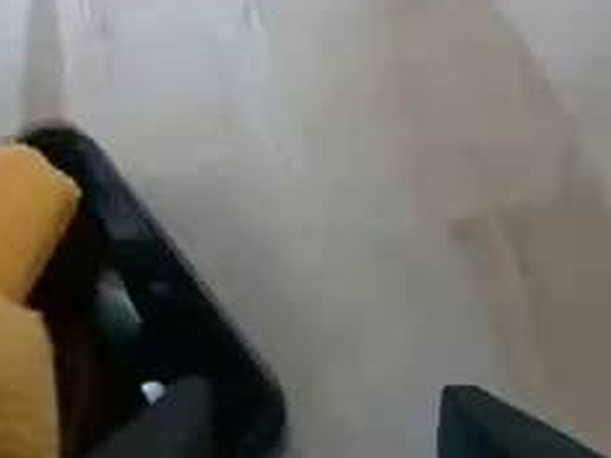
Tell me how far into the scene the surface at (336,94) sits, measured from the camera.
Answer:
5.5 in
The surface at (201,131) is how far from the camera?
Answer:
5.6 in
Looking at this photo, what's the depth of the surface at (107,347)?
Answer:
4.6 in
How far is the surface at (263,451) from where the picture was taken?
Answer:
4.1 in
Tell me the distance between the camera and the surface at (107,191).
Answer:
5.2 in
